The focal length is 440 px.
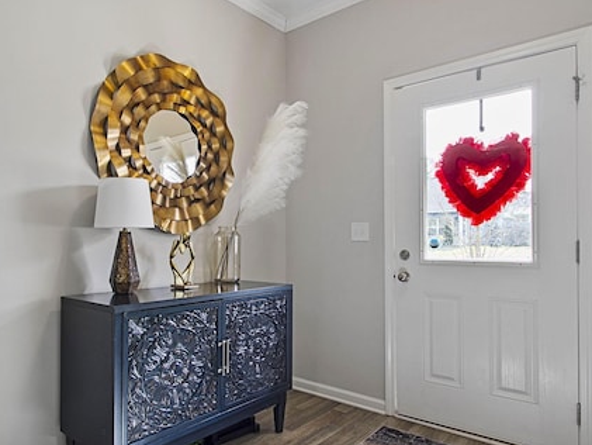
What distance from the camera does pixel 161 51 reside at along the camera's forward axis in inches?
94.5

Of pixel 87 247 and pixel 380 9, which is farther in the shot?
pixel 380 9

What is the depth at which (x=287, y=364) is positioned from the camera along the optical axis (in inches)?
97.4

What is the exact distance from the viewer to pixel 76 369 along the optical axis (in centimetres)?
174

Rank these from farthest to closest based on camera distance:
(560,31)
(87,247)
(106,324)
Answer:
(560,31) > (87,247) > (106,324)

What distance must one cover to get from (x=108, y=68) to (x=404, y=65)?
1.70 metres

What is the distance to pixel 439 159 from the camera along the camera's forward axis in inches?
105

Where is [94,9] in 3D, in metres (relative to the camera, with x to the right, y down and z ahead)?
(-0.96, -1.01, 2.07)

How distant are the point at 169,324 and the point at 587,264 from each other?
1936 millimetres

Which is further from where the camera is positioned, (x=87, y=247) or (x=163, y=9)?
(x=163, y=9)

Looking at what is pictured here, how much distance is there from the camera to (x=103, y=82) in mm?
2090

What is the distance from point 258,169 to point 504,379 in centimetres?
176

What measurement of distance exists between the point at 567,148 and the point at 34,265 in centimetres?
251

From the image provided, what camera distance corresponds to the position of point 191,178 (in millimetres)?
2525

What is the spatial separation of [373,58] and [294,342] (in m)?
1.98

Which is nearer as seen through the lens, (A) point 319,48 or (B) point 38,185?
(B) point 38,185

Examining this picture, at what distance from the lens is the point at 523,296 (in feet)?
7.86

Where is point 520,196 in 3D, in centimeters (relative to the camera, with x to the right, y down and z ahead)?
(112, -12, 241)

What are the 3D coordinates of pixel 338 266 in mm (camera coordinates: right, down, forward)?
(268, 303, 3008)

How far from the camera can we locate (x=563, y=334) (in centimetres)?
229

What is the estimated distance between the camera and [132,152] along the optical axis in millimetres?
2178

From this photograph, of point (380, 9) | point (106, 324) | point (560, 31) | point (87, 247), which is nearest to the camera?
point (106, 324)

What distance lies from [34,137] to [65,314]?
78cm
